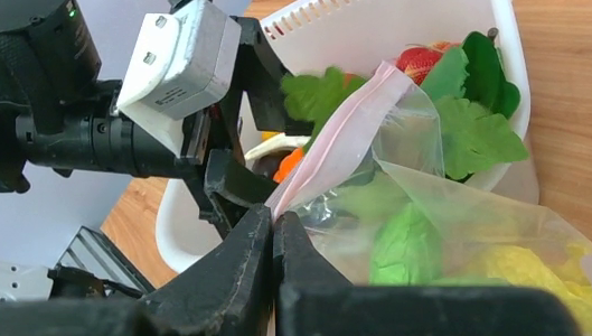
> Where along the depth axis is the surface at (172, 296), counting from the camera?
approx. 8.2 centimeters
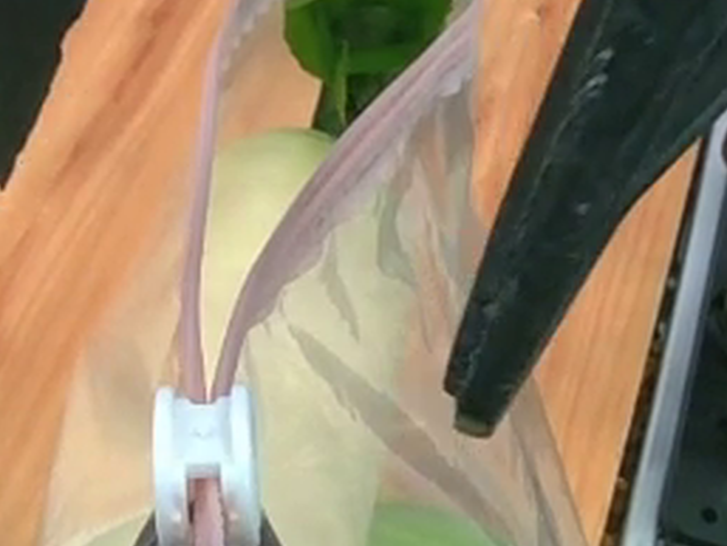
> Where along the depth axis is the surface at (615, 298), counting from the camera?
approx. 51.8 centimeters
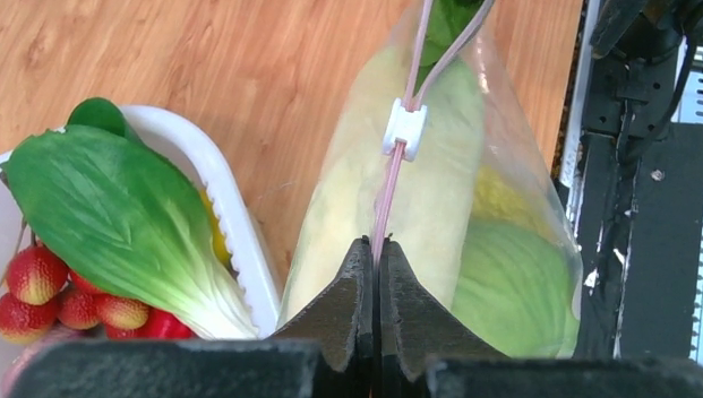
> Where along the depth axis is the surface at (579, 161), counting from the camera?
approx. 41.6 centimeters
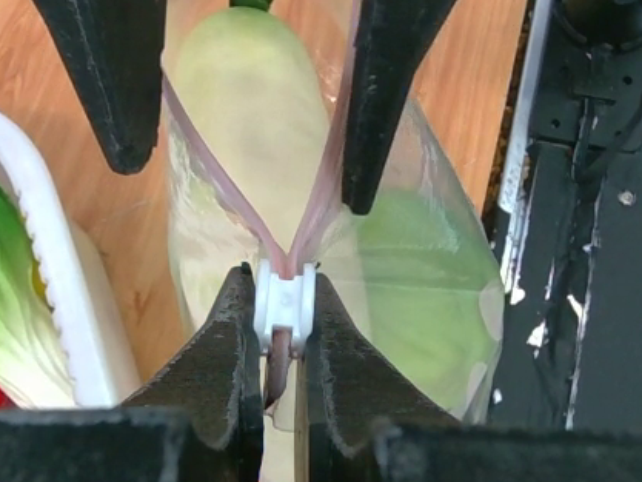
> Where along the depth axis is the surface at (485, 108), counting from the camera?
approx. 45.4 centimeters
